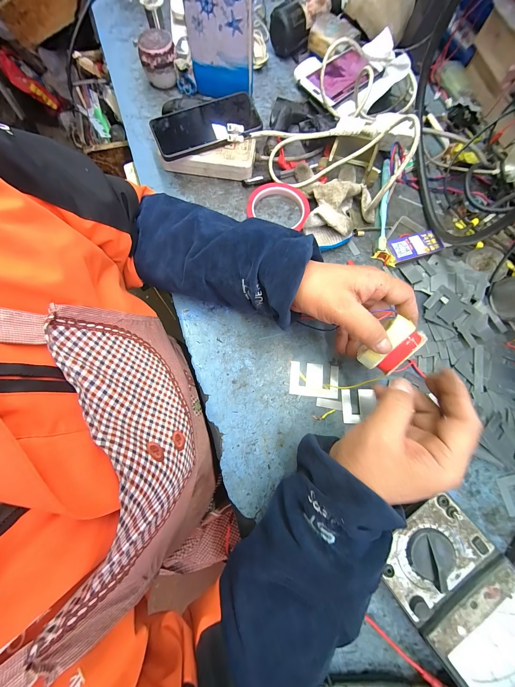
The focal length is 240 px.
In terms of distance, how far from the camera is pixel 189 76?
0.429m

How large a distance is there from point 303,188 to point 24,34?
119.7 cm

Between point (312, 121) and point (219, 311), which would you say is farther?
point (312, 121)

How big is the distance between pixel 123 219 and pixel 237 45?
0.361 metres

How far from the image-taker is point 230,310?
14.02 inches

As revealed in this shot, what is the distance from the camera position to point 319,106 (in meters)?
0.418

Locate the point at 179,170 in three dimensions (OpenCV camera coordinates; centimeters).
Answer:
(-12.8, -28.4, 40.3)

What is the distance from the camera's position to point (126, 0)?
0.499 meters

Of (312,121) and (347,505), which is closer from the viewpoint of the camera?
(347,505)

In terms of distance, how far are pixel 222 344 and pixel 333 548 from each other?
0.809 feet

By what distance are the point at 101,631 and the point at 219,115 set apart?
0.710m

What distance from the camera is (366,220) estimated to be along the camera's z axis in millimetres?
384

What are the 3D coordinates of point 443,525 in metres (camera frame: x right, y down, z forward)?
(0.191, 0.187, 0.251)

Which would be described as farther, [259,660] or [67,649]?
[259,660]

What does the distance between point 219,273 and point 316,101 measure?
1.295 feet

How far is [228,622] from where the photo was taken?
8.56 inches

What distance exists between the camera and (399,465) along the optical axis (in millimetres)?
188

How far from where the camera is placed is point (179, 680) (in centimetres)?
19.3

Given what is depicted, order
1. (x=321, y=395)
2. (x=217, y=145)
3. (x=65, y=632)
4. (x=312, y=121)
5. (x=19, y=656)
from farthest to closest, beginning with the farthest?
1. (x=312, y=121)
2. (x=217, y=145)
3. (x=321, y=395)
4. (x=65, y=632)
5. (x=19, y=656)

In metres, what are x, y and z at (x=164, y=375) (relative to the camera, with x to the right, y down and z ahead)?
(-0.090, 0.031, 0.237)

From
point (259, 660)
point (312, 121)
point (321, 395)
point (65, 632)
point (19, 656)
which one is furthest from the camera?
point (312, 121)

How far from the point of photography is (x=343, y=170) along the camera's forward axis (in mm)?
411

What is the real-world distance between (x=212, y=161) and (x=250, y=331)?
276 mm
